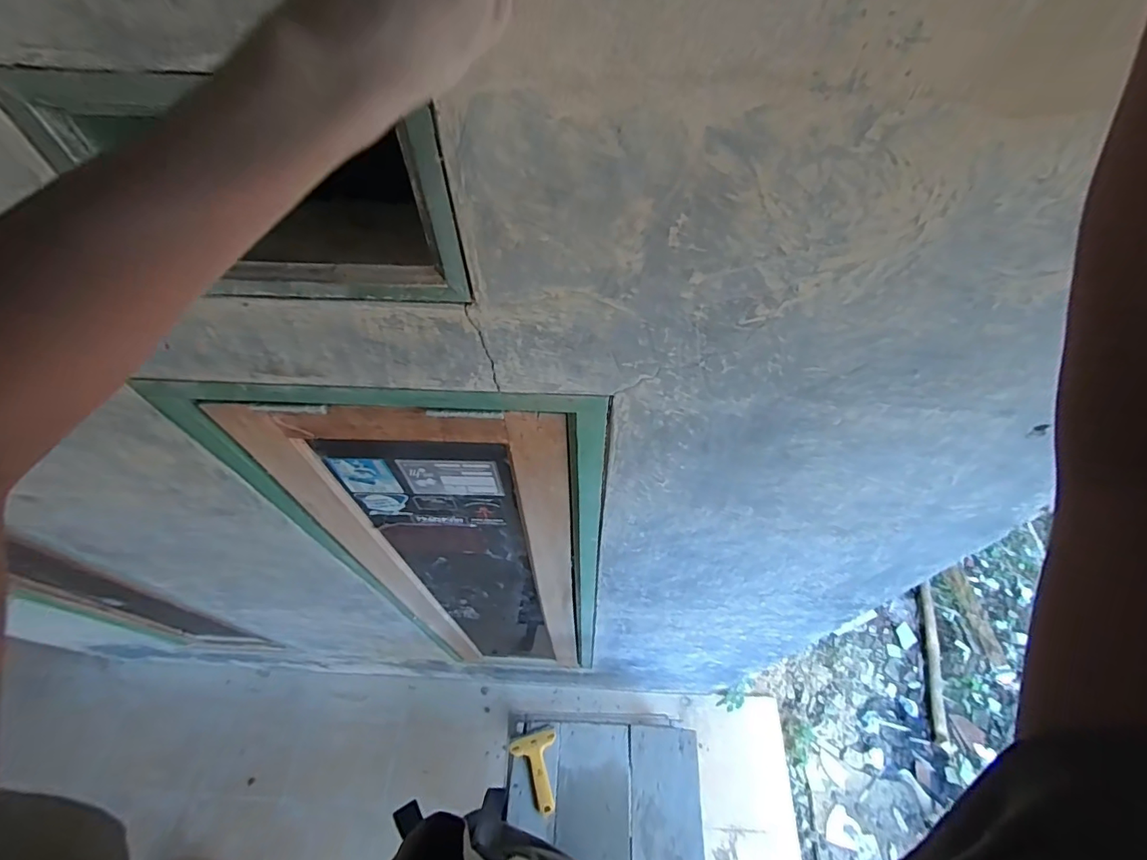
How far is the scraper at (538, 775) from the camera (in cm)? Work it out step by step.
Endpoints: (546, 727), (545, 816)
True span ≈ 18.7 cm
Span in pixels = √((546 - 545)² + (816 - 727)²) = 89 px
Focal length ≈ 490 px
Depth = focal length × true span / span in pixels = 490 × 18.7 / 89 = 103.0 cm
